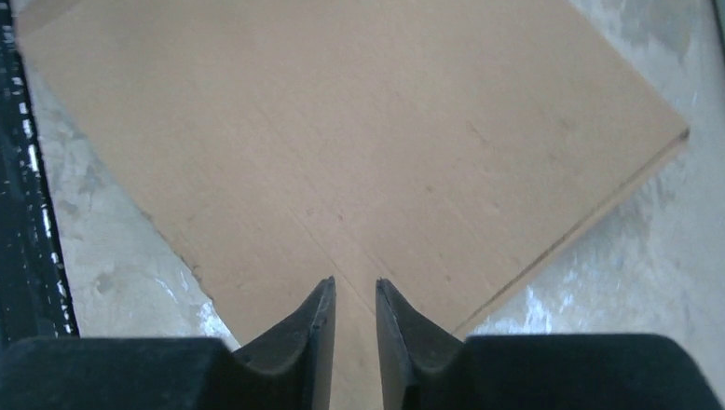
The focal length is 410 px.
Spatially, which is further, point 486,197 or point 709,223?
point 709,223

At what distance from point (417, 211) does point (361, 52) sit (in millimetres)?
88

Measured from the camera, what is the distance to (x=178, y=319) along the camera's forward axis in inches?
10.15

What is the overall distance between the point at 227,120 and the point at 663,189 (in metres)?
0.27

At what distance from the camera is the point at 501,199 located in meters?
0.20

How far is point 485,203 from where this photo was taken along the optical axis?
19.9 centimetres

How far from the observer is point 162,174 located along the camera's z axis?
202mm

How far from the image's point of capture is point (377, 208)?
200 millimetres

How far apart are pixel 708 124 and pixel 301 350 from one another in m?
0.31

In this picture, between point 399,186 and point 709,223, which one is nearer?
point 399,186

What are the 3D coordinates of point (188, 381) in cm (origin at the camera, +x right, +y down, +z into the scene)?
(-1.4, 1.4, 3.2)

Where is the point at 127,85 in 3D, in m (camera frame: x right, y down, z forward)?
(-0.122, -0.062, 0.208)

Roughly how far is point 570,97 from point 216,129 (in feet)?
0.59

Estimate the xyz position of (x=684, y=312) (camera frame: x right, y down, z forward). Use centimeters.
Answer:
(20.1, 6.7, 25.1)

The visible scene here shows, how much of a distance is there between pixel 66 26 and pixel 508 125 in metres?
0.24

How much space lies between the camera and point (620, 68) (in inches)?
8.12

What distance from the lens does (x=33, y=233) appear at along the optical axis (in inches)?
10.38

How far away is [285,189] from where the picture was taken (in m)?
0.20

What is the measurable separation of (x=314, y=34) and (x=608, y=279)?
23.1 cm

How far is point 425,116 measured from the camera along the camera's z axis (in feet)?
0.67

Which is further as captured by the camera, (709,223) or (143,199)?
(709,223)
